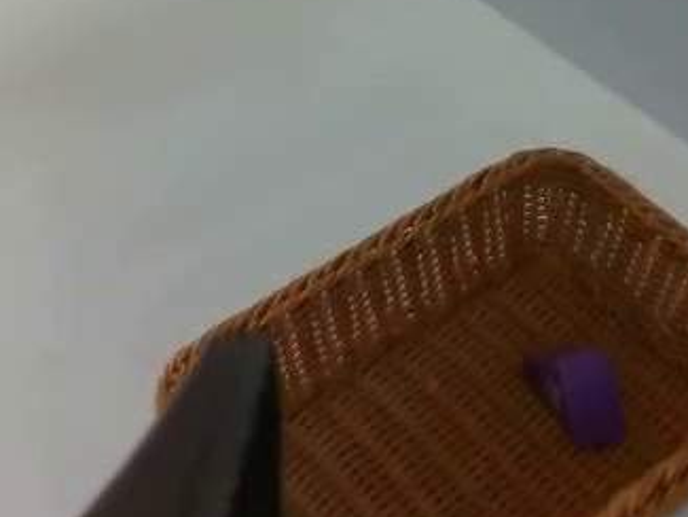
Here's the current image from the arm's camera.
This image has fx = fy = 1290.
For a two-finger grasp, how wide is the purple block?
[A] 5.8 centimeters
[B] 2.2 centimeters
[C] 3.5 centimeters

[C] 3.5 centimeters

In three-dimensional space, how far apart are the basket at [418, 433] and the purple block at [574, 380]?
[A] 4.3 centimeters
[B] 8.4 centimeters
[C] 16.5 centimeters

[B] 8.4 centimeters

